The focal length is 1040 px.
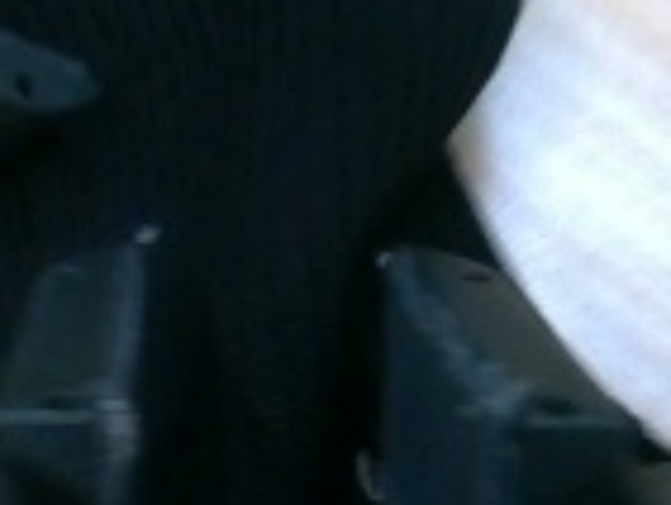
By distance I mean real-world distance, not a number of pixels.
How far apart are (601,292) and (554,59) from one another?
35 mm

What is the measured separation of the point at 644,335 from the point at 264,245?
51 mm

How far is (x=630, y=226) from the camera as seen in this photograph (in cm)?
13.9

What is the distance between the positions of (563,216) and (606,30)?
0.030m

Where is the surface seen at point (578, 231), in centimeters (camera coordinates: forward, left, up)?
(13.9, -3.0, 0.3)

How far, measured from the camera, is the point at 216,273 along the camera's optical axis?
112 mm

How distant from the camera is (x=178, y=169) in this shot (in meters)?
0.122

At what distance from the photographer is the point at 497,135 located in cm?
14.4

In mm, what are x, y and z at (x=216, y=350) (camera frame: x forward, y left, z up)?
(106, 12, -10)

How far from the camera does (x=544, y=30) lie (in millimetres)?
152

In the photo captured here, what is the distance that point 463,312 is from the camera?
91 mm

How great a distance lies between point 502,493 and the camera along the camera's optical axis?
7.7 centimetres

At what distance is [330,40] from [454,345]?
2.02 inches

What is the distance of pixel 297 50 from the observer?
0.411 feet

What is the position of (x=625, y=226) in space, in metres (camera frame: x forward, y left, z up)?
(0.139, -0.036, 0.003)

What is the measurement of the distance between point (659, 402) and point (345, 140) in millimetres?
49

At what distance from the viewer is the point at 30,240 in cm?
12.0
